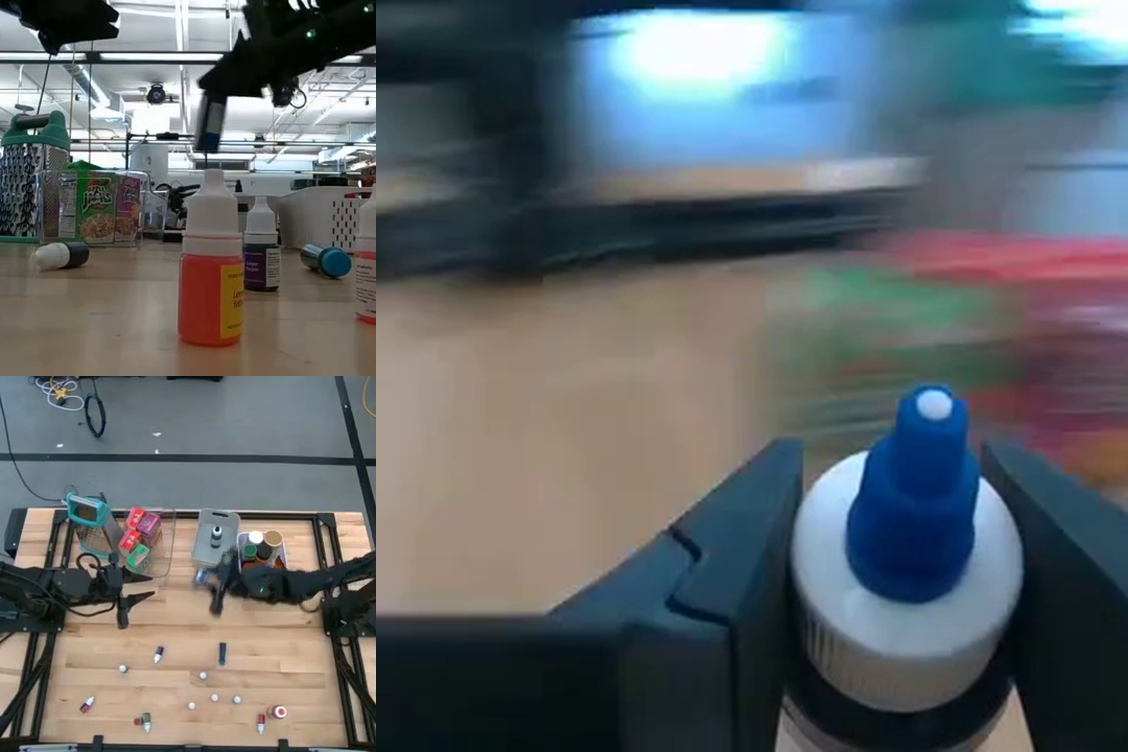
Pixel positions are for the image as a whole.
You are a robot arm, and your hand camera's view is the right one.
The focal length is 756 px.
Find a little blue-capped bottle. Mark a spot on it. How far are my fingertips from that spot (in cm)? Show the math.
Where the fingertips would meet: at (906, 466), depth ≈ 10.9 cm
Little blue-capped bottle: at (906, 544), depth ≈ 7.5 cm
Ahead = object depth − fingertip depth = 7.5 − 10.9 = -3.4 cm
Right of the fingertips ≈ -0.3 cm
Down from the fingertips ≈ 0.2 cm
Total distance = √(ahead² + right² + down²) = √((-3.4)² + (-0.3)² + 0.2²) = 3.4 cm
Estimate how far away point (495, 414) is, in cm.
40.4
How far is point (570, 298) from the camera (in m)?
0.499
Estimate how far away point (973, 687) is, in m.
0.085
